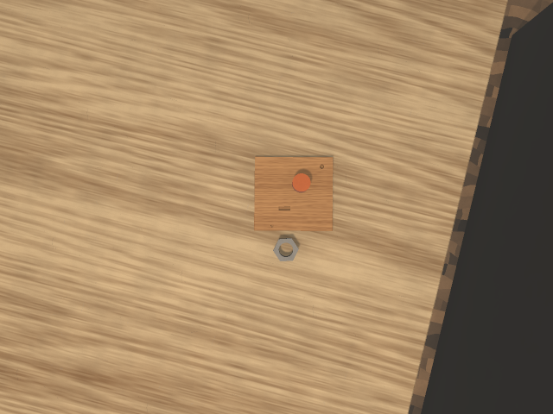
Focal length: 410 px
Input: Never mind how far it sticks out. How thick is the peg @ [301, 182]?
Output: 2.6 cm
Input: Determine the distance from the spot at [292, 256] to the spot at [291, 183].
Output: 10.7 cm
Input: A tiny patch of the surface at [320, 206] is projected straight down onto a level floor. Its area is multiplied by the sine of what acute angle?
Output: 90°
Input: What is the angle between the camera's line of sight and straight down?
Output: 2°
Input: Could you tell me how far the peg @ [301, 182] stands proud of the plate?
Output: 2.4 cm
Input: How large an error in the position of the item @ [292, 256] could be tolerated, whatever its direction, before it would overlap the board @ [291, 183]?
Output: 1.1 cm
